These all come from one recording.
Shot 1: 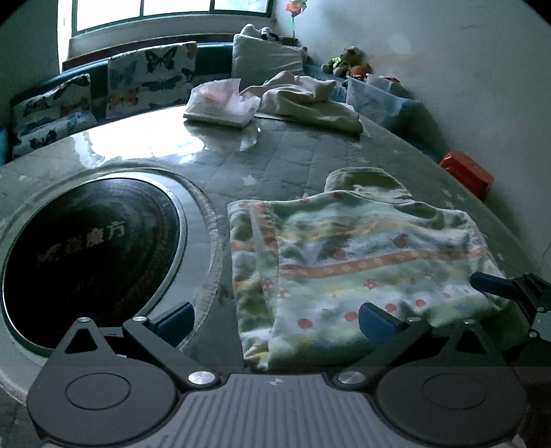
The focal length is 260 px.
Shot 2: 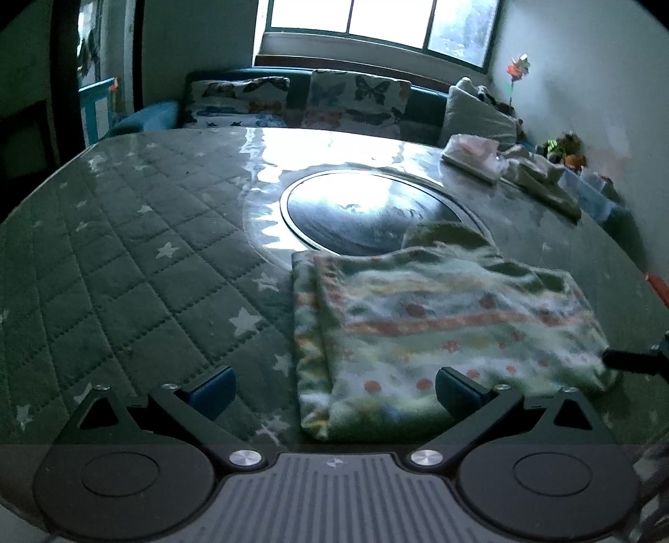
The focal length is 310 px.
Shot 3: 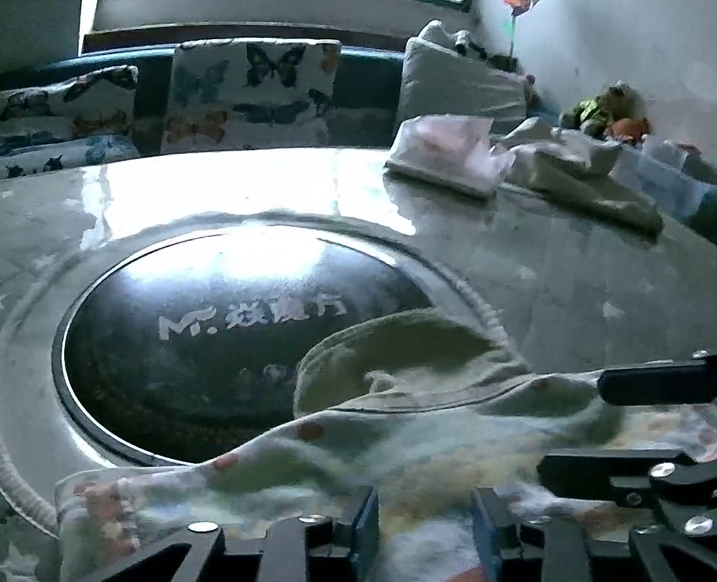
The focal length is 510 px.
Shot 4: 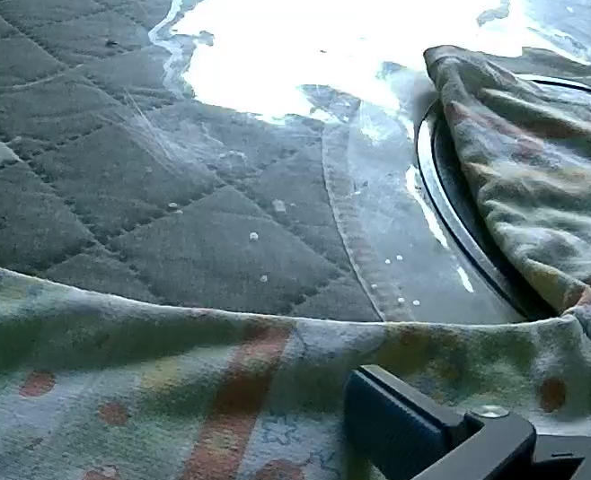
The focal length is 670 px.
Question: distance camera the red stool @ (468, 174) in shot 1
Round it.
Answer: 98 cm.

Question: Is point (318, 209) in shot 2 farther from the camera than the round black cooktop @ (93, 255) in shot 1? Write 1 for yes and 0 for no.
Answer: 1

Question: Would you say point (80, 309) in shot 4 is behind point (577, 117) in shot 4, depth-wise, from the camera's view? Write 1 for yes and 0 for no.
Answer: 0

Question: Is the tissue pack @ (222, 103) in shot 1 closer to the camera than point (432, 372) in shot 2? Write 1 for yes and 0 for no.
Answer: 0

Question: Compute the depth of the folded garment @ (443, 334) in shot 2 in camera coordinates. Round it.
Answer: 21 cm.

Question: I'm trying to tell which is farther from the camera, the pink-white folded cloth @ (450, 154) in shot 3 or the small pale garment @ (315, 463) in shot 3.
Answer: The pink-white folded cloth.

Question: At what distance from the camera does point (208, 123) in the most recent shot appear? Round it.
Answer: 27 cm.

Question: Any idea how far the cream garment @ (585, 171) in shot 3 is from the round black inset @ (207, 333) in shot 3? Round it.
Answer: 52 cm.

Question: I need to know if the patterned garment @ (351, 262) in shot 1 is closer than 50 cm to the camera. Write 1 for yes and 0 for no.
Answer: 1

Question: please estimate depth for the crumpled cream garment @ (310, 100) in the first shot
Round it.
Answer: 47 cm.

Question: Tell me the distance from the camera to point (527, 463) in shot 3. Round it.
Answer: 18 cm.

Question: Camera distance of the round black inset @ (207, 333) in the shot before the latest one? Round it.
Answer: 27 cm.

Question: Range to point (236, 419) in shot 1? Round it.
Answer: 4 cm.

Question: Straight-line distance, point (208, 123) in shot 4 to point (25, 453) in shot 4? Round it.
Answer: 16 cm.

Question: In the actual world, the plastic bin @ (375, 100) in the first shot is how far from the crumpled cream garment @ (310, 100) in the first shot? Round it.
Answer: 115 cm.

